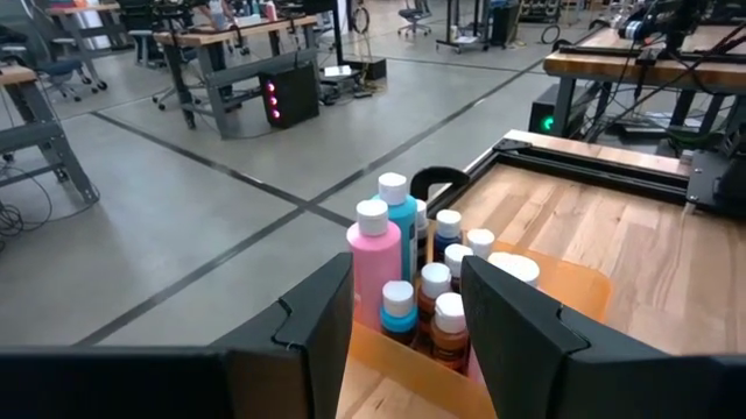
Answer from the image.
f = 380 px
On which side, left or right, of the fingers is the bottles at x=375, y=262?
left
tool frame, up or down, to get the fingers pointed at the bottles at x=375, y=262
down
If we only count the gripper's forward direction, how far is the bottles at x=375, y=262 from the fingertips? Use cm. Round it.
20 centimeters
